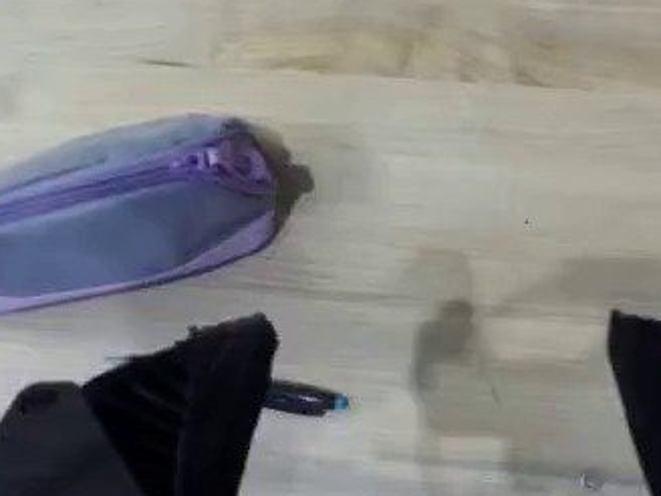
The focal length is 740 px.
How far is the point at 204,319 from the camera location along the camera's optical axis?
46.0cm

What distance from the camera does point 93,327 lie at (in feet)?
1.565

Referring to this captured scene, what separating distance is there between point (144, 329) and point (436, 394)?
183 mm

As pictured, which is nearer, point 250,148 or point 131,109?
point 250,148

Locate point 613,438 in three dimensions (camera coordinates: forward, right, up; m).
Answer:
(0.398, 0.160, -0.108)

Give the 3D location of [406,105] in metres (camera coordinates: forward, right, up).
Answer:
(0.442, 0.046, 0.085)

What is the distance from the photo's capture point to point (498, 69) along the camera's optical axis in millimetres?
431

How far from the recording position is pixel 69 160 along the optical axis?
0.391 meters

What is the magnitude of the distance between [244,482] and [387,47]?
0.274 metres

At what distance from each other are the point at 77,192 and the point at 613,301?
0.288m

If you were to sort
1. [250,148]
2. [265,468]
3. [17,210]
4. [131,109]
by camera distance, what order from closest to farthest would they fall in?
[17,210] → [250,148] → [265,468] → [131,109]

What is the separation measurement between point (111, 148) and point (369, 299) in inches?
6.33

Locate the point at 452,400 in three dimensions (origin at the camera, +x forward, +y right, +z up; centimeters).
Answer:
(42.1, 7.1, -8.9)

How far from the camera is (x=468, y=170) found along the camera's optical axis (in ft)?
1.411

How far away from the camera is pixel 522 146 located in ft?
1.390

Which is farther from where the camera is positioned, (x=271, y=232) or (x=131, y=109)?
(x=131, y=109)

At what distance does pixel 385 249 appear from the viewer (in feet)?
1.436

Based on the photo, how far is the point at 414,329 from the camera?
1.410ft

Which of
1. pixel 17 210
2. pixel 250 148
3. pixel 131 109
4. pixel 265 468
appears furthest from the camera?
pixel 131 109

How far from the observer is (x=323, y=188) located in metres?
0.450

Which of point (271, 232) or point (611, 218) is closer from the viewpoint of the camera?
point (611, 218)

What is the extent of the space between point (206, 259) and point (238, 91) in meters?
0.108

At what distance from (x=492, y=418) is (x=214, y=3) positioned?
0.998ft
